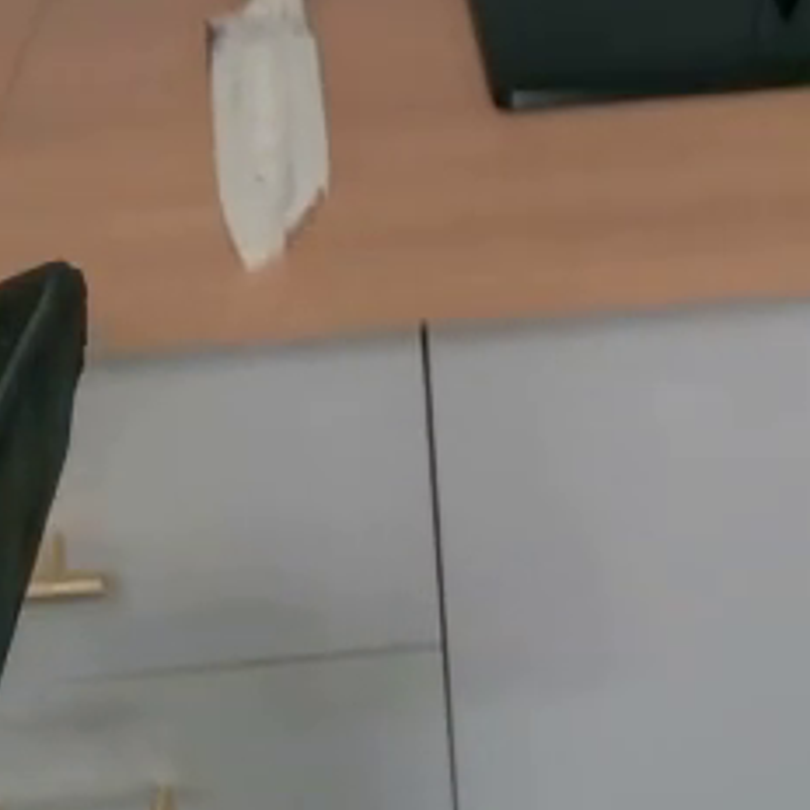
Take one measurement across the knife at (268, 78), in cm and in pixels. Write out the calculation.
Real span ≈ 4.1 cm
Endpoints: (212, 83), (320, 75)
Apparent span = sqrt((320 - 212)^2 + (83 - 75)^2) = 108 px
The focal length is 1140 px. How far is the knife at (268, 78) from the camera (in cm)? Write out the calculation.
Depth = focal length * real span / apparent span = 1140 * 4.1 / 108 = 43.3 cm
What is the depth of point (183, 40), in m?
0.477
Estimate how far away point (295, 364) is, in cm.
42.0
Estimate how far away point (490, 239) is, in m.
0.391
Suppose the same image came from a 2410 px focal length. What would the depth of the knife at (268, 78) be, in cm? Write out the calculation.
Depth = focal length * real span / apparent span = 2410 * 4.1 / 108 = 91.5 cm
